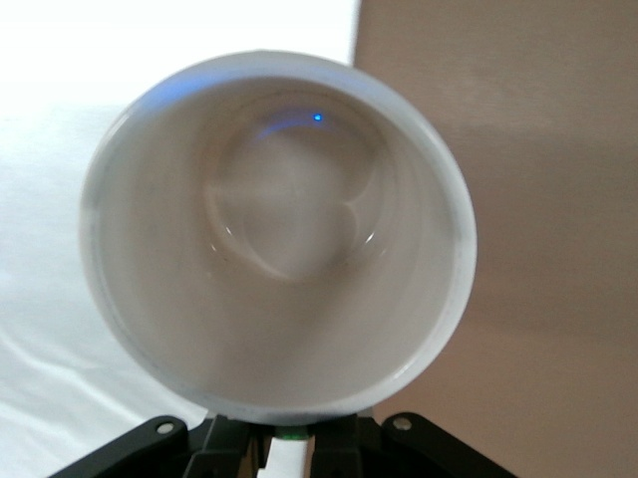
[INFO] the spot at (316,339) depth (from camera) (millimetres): 143
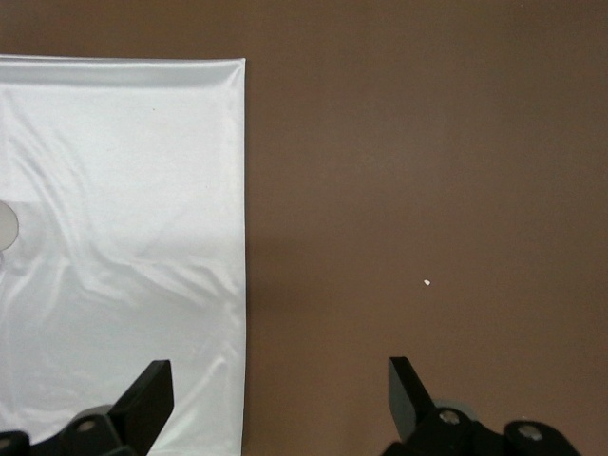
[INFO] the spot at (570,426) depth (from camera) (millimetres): 625
